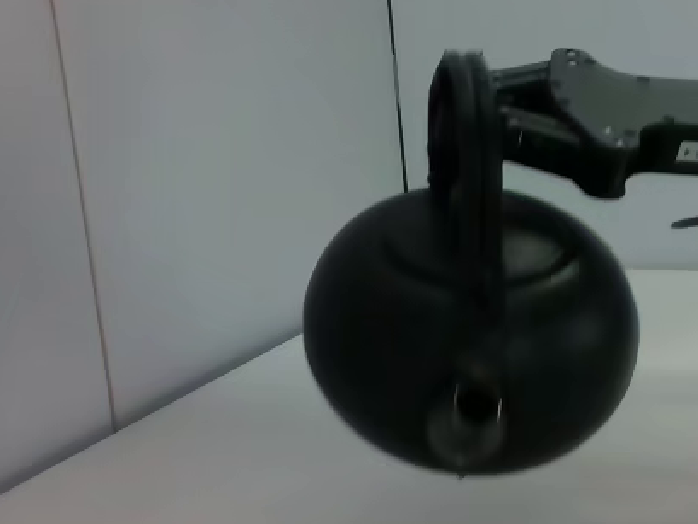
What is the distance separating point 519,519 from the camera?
478 mm

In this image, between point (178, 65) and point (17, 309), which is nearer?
point (17, 309)

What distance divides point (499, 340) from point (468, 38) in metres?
0.63

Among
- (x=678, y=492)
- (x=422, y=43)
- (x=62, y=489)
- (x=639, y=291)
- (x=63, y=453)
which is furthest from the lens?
(x=422, y=43)

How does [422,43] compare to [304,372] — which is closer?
[304,372]

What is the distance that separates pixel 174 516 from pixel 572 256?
0.873ft

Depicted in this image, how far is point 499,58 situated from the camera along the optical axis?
3.001 feet

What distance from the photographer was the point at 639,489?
0.49 meters

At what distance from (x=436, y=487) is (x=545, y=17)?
503 millimetres

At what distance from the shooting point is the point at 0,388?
0.60 meters

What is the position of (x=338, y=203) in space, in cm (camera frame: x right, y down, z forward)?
(-0.9, -5.0, 88.8)

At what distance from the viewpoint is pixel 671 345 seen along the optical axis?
694mm

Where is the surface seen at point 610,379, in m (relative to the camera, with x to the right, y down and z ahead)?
(0.088, 0.039, 0.352)

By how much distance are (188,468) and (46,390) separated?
10.9 centimetres

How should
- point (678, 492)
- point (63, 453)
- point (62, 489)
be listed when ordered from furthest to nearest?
point (63, 453)
point (62, 489)
point (678, 492)

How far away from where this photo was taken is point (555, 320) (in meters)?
0.34

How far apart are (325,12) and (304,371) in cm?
31.3

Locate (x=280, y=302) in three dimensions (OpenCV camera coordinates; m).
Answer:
(-0.054, 0.032, 0.821)

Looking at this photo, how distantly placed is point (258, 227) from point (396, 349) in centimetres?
45.6

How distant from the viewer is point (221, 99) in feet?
2.46

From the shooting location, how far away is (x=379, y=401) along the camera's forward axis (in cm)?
35.5

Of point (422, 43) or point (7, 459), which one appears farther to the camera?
point (422, 43)

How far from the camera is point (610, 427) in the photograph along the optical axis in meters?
0.57
